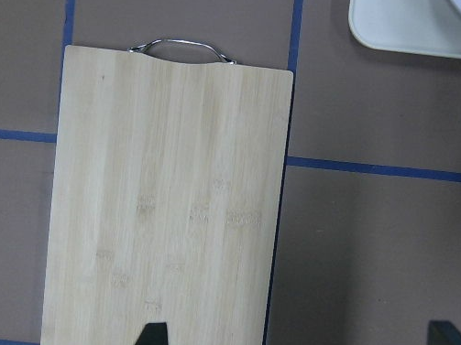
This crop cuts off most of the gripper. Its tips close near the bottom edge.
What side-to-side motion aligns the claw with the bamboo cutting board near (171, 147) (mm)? 110mm to the left.
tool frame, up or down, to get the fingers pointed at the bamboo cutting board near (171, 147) Up.
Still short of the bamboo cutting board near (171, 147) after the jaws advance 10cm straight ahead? Yes.
